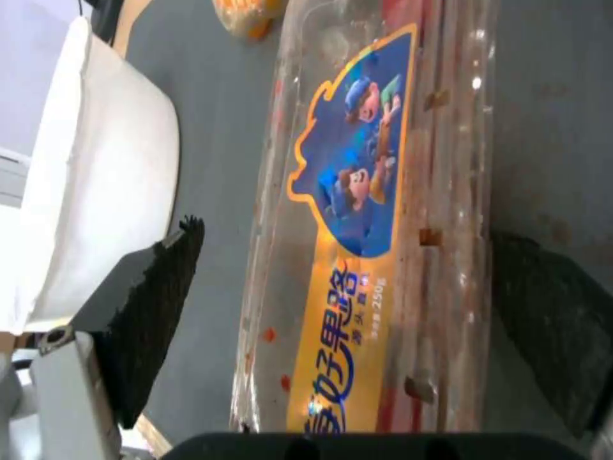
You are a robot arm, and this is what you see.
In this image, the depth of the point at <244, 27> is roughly 21.7cm.
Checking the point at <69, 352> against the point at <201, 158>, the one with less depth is the point at <69, 352>.
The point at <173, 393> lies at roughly 23.0cm from the camera.
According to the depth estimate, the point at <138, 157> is 26.0cm from the camera.
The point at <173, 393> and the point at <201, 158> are 13.8cm apart.
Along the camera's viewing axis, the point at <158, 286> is 8.9cm out.
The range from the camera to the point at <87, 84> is 23.4cm.
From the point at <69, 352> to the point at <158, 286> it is 2.7cm.
